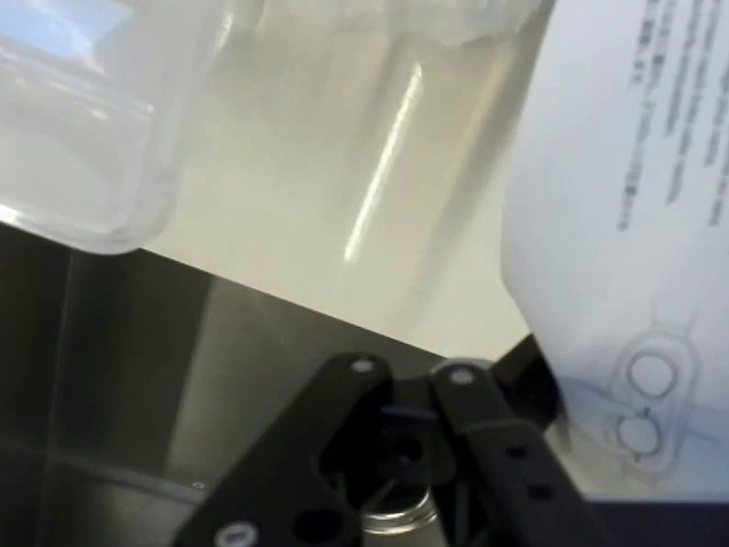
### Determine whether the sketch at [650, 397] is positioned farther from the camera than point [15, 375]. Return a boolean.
false

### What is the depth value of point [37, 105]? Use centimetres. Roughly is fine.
~18 cm

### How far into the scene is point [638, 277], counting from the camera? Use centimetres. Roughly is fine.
~10 cm

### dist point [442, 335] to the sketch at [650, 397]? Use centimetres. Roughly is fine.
~18 cm

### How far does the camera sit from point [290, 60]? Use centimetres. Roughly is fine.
~24 cm

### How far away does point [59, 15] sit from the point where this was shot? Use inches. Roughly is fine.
~9 in

